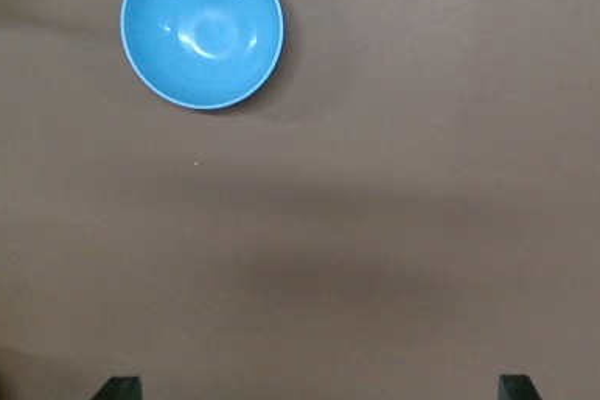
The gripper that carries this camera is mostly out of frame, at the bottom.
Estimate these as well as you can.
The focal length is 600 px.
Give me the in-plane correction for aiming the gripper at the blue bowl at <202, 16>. 13.0 centimeters to the left, 15.5 centimeters up
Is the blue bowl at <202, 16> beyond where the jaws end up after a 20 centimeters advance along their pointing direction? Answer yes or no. yes
